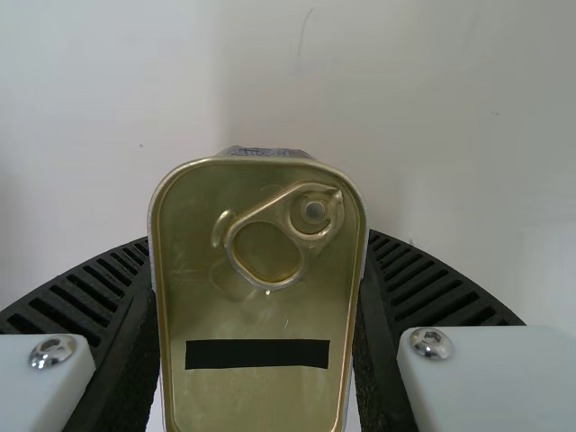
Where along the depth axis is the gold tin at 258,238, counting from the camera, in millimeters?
87
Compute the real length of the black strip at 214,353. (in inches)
1.5
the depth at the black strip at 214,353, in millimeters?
93
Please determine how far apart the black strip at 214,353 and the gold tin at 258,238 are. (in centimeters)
3.3
